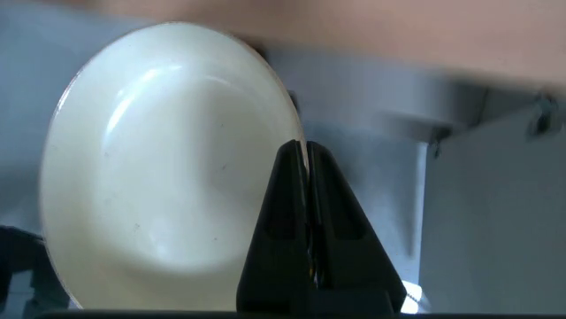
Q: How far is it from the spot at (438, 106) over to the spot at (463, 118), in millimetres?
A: Approximately 55 mm.
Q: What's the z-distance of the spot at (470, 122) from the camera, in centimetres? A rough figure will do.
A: Approximately 58 cm.
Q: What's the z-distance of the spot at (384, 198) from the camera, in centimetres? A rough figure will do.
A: Approximately 95 cm.
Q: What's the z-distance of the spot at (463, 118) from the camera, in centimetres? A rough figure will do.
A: Approximately 58 cm.
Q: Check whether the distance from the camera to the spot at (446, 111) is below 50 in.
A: Yes.
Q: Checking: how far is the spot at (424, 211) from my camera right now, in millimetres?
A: Approximately 773 mm.
